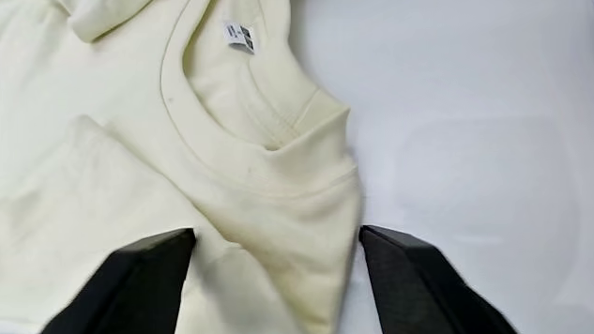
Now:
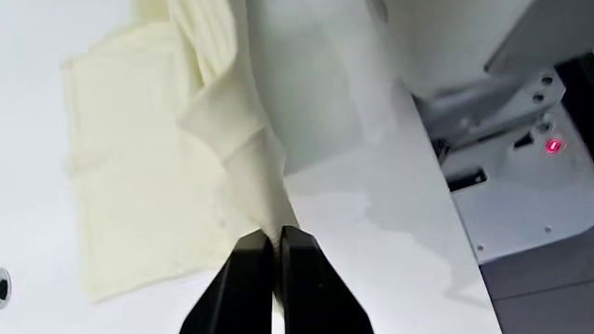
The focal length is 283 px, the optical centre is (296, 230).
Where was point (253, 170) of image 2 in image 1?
moved
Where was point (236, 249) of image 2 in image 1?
on the gripper
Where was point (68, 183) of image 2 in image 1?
out of view
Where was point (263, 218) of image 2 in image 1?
moved
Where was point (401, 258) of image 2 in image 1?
out of view
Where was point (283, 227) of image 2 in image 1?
on the gripper
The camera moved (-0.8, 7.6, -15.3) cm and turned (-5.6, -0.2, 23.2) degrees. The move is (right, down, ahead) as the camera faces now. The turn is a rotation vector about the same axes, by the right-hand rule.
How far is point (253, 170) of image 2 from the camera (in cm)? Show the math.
Match in image 1: it moved, so can't triangulate
Depth ≈ 9.4 cm
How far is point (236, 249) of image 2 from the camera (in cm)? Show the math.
Match in image 1: it moves with the camera, so can't triangulate
Depth ≈ 7.8 cm
